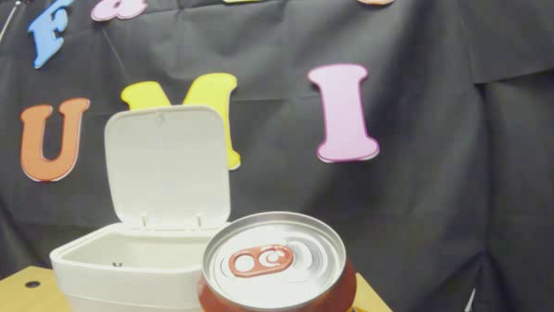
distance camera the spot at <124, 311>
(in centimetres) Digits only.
23.1
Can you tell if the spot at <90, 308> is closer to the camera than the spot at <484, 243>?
yes
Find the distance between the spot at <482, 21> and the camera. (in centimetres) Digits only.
66.1
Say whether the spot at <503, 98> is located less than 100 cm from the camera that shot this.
yes
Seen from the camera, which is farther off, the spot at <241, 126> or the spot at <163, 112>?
spot at <241, 126>
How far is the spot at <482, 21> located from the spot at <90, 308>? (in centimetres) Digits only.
113.9
